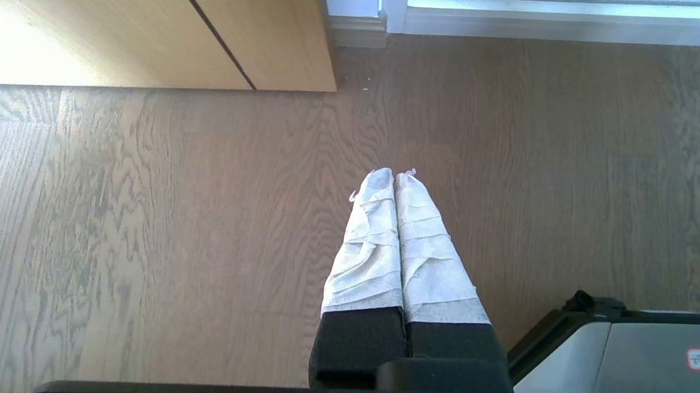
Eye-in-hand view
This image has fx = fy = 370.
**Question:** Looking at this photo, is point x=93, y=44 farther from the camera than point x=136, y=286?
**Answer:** no

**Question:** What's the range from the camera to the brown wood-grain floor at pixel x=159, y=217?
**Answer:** 71.2 cm

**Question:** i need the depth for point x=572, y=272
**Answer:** 66.4 cm

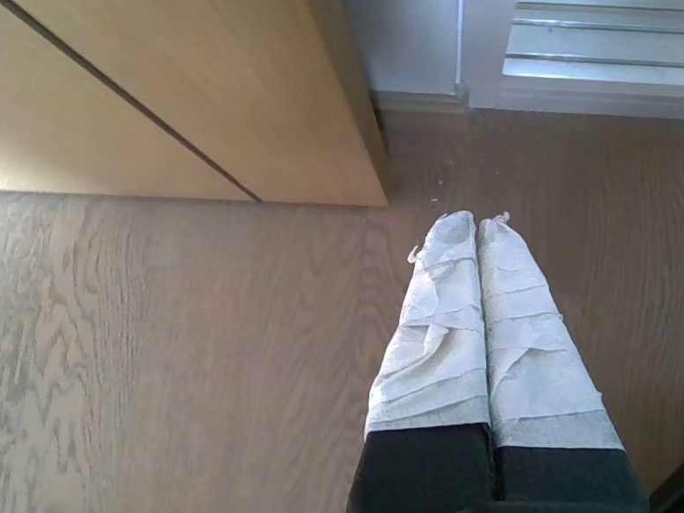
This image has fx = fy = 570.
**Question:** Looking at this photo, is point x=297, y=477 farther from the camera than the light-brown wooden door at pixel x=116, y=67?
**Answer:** yes

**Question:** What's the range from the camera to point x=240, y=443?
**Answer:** 69.4 cm

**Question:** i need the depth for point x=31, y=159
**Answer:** 62.3 cm

